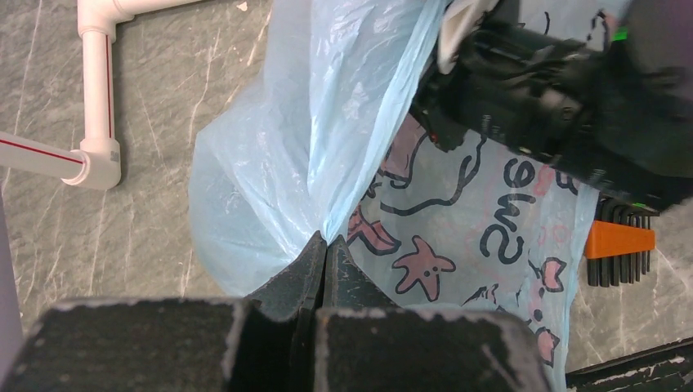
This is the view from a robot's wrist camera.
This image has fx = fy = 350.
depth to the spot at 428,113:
19.4 cm
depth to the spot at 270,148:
19.5 cm
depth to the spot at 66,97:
39.2 cm
